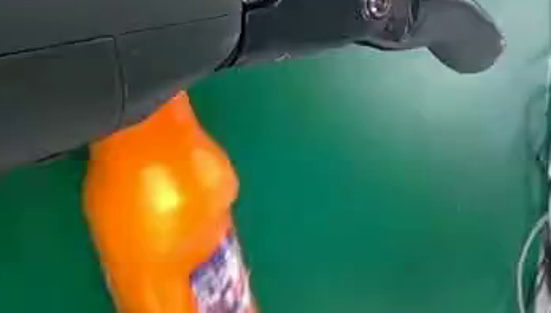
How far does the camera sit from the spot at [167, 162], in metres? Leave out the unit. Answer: 0.341
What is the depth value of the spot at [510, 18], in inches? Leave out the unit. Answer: 27.4
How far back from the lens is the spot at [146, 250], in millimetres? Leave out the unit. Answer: 342
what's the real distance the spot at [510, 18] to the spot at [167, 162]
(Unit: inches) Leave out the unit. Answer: 18.9
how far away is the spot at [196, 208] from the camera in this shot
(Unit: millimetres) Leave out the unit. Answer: 347
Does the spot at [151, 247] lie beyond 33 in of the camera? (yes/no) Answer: no
